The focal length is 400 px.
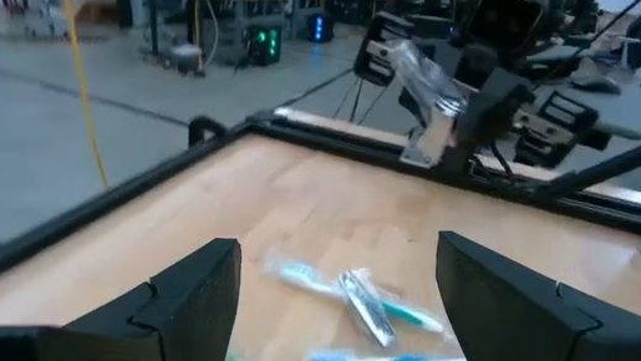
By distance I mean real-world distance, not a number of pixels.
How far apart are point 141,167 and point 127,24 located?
4.234 meters

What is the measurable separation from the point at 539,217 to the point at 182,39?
500.8cm

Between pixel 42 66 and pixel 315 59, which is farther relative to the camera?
pixel 315 59

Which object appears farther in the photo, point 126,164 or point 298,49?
point 298,49

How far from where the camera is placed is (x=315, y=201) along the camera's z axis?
0.552 metres

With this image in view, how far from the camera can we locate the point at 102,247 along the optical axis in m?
0.410

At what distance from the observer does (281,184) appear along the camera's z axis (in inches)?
22.83

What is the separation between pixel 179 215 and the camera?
48.0 cm

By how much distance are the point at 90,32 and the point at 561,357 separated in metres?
6.603

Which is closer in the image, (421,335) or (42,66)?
(421,335)

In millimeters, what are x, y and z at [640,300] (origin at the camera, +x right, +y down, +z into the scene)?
(343, 129, 449)

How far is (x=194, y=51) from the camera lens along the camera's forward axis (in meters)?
4.301

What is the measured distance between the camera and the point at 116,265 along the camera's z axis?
0.389 metres

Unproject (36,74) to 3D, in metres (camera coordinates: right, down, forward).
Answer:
(-2.756, -1.033, 3.725)

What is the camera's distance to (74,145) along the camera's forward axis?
2490 millimetres

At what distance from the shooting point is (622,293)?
45.8 centimetres

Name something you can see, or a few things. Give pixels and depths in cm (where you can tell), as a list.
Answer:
- clear plastic packet (421,77)
- wooden table (270,201): 53.7 cm

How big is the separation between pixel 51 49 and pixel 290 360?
5636mm
